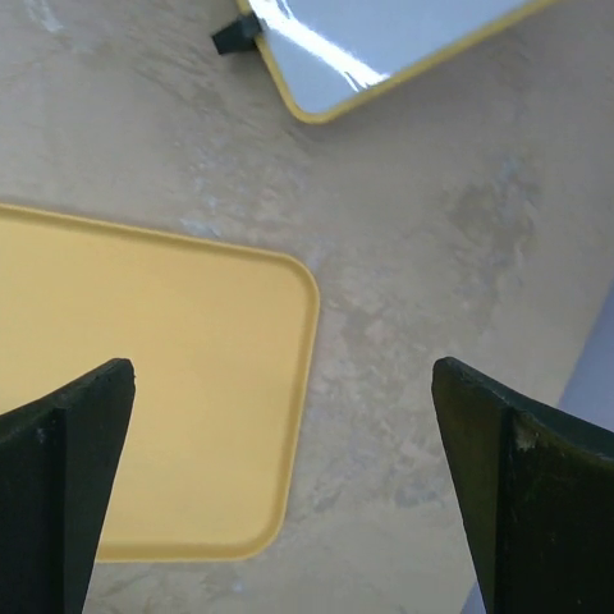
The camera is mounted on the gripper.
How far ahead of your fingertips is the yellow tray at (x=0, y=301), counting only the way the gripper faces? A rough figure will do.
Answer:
115 mm
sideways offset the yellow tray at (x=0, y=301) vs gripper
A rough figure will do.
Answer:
173 mm to the left
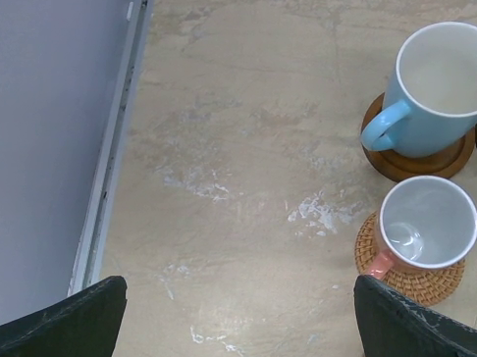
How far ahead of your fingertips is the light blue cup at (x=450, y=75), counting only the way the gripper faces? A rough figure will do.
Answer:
229 mm
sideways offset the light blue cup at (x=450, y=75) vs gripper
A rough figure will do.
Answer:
173 mm to the right
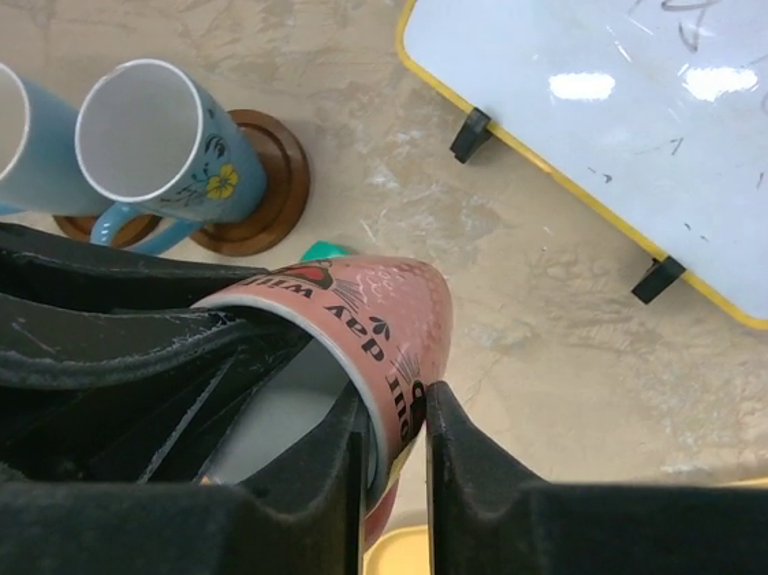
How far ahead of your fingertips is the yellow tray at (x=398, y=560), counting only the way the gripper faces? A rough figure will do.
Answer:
28 mm
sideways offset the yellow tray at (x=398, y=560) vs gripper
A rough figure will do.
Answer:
2 mm to the left
